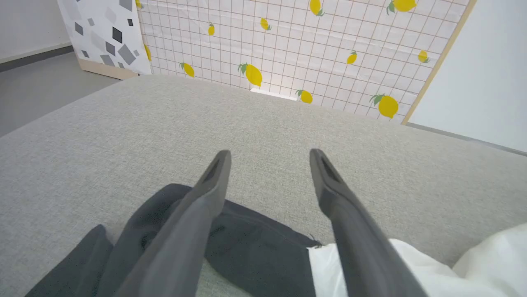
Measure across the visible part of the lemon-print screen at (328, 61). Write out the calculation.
Real size ≈ 119.2 cm
Edge pixels: (152, 61), (437, 61)
Size in pixels = 437 − 152 = 285 px
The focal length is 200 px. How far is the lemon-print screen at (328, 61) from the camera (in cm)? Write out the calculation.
Depth = focal length × real size / size in pixels = 200 × 119.2 / 285 = 83.6 cm
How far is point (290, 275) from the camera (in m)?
0.149
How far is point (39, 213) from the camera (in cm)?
17.7
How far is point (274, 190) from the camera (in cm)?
21.8
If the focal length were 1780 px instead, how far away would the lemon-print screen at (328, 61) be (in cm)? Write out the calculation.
Depth = focal length × real size / size in pixels = 1780 × 119.2 / 285 = 744.5 cm
